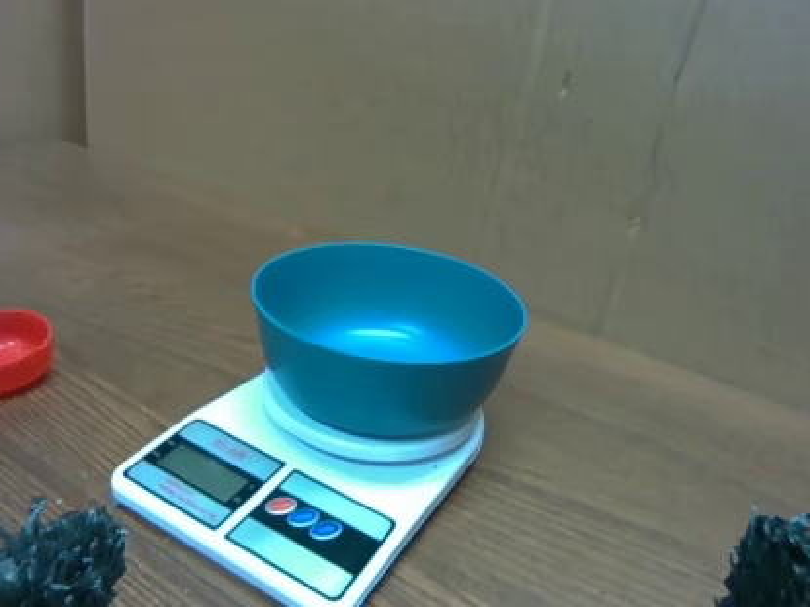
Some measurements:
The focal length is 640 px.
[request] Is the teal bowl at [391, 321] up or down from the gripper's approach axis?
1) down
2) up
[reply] 1) down
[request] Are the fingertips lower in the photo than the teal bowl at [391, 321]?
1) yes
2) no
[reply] 1) yes
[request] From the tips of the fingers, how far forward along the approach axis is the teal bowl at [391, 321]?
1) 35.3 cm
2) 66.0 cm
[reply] 1) 35.3 cm
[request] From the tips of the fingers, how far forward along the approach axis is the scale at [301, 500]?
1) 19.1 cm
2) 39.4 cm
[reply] 1) 19.1 cm
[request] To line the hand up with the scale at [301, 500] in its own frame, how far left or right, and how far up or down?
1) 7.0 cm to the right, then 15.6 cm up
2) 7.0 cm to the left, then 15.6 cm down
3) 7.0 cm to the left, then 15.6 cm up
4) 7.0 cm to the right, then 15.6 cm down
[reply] 2) 7.0 cm to the left, then 15.6 cm down
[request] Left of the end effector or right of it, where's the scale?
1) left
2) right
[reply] 1) left
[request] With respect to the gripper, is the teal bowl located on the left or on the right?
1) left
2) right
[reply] 1) left
